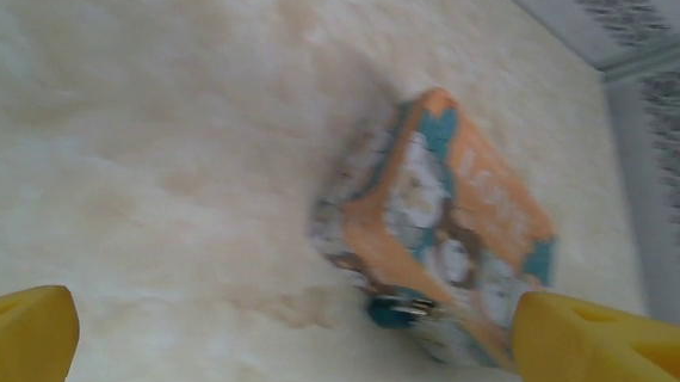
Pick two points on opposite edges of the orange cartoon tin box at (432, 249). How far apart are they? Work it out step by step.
Physical span ~ 14.7 cm
Edges: (369, 300), (519, 180)
Span in pixels = sqrt((519 - 369)**2 + (300 - 180)**2) = 192 px
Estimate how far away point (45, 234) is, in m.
0.222
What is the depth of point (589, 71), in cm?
75.2
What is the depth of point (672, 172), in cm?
71.1
